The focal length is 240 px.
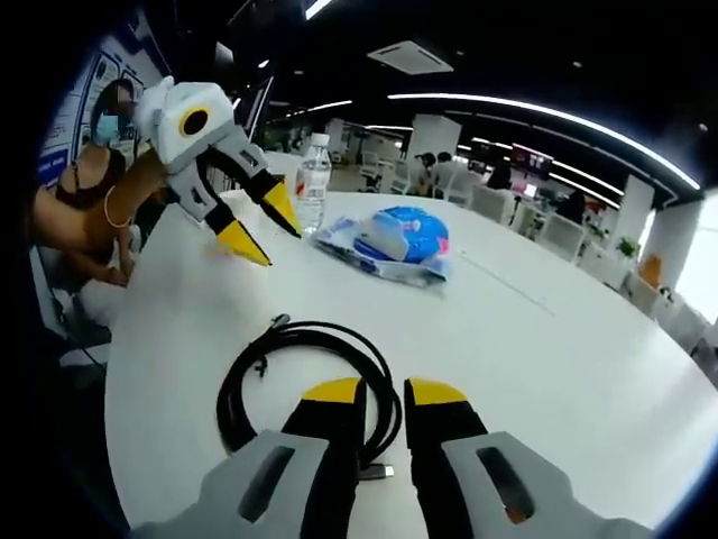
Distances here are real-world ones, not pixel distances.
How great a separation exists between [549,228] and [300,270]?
2.641 metres

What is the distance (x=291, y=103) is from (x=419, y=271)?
599.3 cm

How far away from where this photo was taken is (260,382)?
5.93 inches

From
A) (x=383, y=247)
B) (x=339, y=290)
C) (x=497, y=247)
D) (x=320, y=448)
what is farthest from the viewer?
(x=497, y=247)

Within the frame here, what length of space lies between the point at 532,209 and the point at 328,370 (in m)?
3.449

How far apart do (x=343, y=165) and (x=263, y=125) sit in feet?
14.983

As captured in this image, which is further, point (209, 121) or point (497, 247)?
point (497, 247)

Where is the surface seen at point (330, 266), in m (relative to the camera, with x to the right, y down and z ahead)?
(-0.072, -0.007, 0.326)

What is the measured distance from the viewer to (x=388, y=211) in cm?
34.7

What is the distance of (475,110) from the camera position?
3913mm

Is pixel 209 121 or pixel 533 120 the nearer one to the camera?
pixel 209 121

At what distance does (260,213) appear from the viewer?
1.507 ft

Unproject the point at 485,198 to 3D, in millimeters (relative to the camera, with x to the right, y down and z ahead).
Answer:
(1095, -787, 2309)

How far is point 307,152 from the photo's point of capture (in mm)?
360

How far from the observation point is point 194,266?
0.810 ft

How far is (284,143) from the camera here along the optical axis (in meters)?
4.601

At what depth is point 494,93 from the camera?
3016 mm

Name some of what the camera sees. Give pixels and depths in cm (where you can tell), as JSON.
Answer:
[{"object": "black cable", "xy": [294, 337]}, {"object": "clear water bottle", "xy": [314, 166]}, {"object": "white table", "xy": [539, 337], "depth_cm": 27.2}, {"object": "blue-and-white bag", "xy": [393, 239], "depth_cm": 33.3}]
